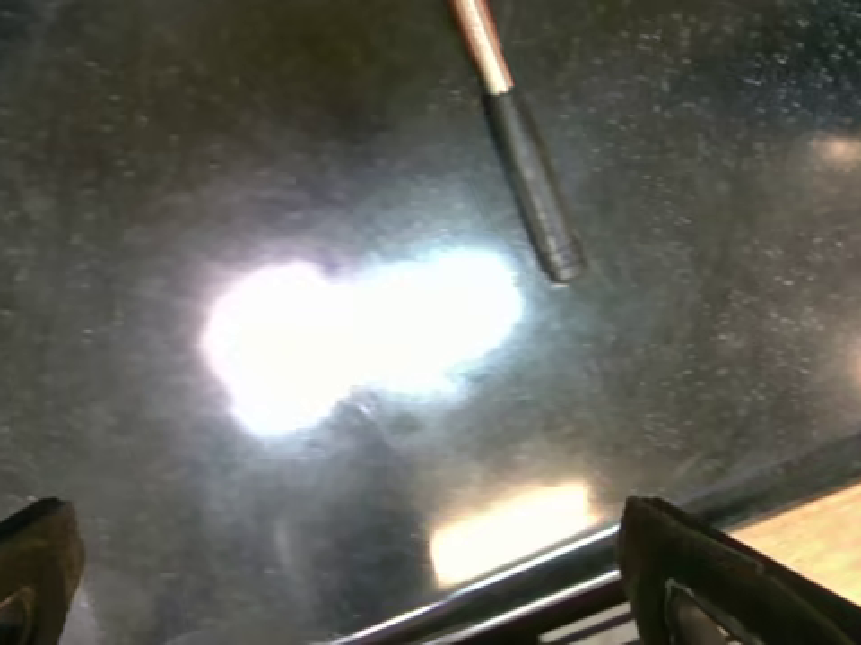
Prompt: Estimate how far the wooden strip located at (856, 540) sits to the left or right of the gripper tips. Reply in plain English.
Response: 24.8 cm to the right or so.

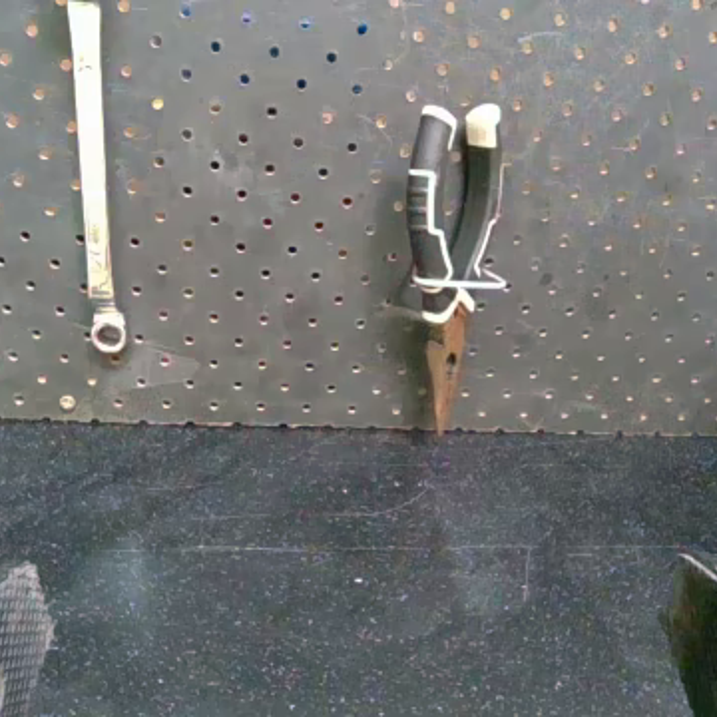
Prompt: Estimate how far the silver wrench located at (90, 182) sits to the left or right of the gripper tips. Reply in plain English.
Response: 13.2 cm to the left or so.

